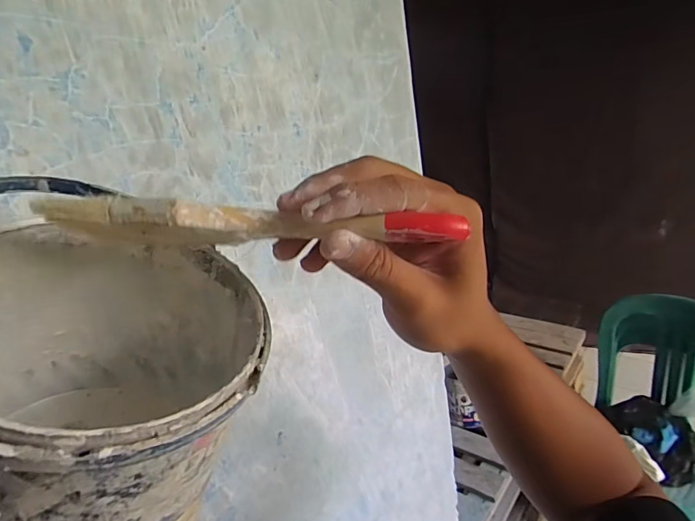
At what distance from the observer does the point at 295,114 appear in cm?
52.0

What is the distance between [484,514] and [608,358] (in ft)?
2.138

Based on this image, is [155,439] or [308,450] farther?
[308,450]

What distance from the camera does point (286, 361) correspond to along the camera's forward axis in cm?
55.4

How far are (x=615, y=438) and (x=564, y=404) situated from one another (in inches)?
2.63

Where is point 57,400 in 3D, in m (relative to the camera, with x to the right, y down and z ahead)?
(-0.208, 0.101, 0.342)

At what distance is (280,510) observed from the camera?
57.9 centimetres

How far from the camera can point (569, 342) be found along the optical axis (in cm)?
177.3

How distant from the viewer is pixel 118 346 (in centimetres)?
34.0

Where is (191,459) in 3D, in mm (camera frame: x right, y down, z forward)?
(-75, 97, 224)

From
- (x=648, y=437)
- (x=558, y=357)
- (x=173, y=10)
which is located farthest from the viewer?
(x=558, y=357)

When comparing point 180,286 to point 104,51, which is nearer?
point 180,286

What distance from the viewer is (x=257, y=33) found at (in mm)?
469

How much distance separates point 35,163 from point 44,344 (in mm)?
136

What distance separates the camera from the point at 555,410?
314 millimetres

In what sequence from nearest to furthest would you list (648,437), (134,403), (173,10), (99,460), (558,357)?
(99,460)
(134,403)
(173,10)
(648,437)
(558,357)

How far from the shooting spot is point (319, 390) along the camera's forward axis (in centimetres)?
60.2

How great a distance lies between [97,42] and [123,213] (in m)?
0.239

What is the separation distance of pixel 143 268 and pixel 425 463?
705 mm

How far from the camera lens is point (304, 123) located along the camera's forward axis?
0.527 metres

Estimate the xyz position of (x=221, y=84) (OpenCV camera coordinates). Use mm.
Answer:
(-122, -173, 446)

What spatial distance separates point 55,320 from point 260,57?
319mm

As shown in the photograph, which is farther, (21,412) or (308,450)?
(308,450)
